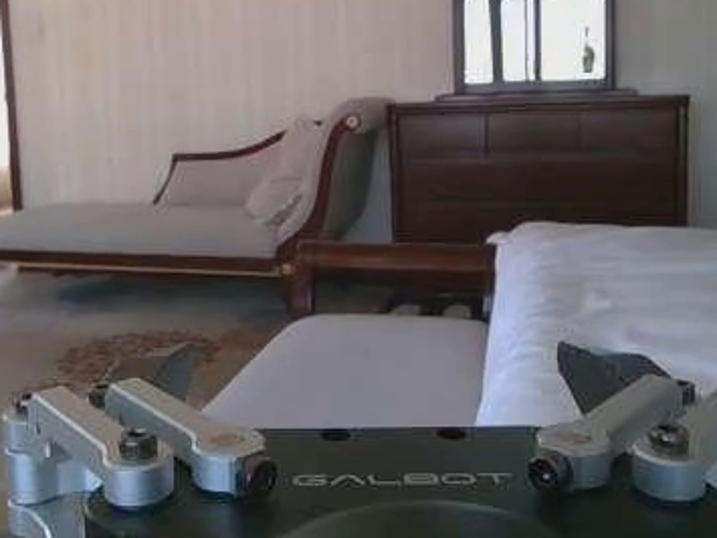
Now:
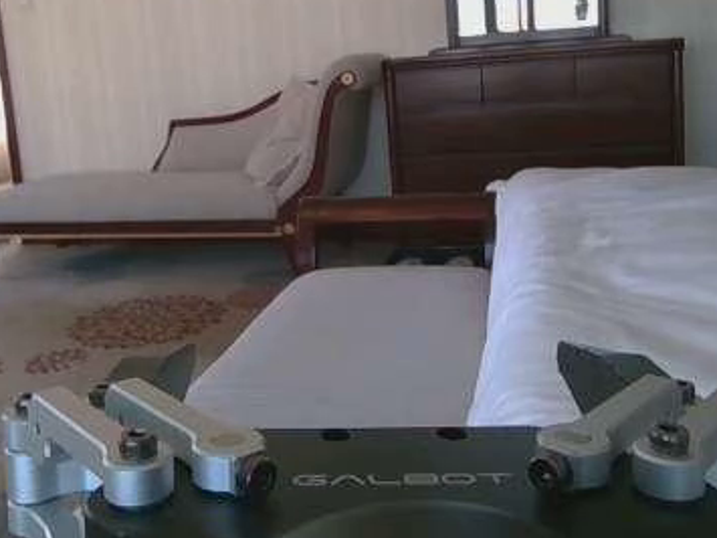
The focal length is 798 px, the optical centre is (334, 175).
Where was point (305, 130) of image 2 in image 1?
[308, 170]
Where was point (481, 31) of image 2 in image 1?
[488, 79]
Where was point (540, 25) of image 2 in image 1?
[546, 75]
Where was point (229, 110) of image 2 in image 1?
[232, 146]
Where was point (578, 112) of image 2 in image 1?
[582, 164]
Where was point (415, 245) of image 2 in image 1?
[413, 292]
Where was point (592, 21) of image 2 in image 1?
[599, 74]
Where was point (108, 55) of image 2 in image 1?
[114, 86]
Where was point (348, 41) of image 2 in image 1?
[354, 83]
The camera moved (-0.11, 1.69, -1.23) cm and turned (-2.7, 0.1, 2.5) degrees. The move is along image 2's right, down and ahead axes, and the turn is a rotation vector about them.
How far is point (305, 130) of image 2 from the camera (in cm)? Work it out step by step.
In image 1: (308, 170)
Lens distortion: small
With the camera's turn undone = (308, 170) rotated by (2.7, -0.1, -2.5) degrees = (306, 134)
Shift in y = 134 - 130 = 4 px, too small to triangulate
Estimated depth ≈ 320.0 cm
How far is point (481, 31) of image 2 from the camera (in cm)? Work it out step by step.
In image 1: (488, 79)
Lens distortion: small
With the camera's turn undone = (488, 79) rotated by (2.7, -0.1, -2.5) degrees = (482, 34)
Shift in y = 34 - 31 = 3 px, too small to triangulate
Estimated depth ≈ 358.4 cm
